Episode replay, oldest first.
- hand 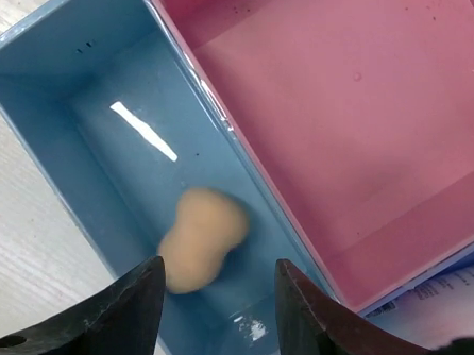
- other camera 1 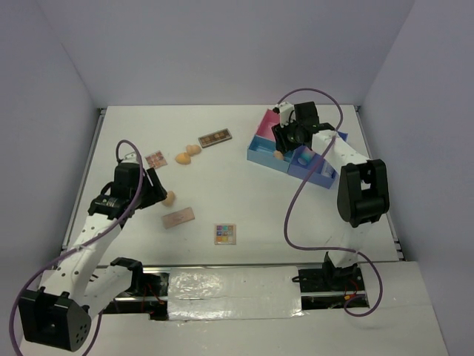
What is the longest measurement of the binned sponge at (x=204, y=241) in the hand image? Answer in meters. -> 0.06 m
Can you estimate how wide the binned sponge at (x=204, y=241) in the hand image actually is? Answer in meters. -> 0.03 m
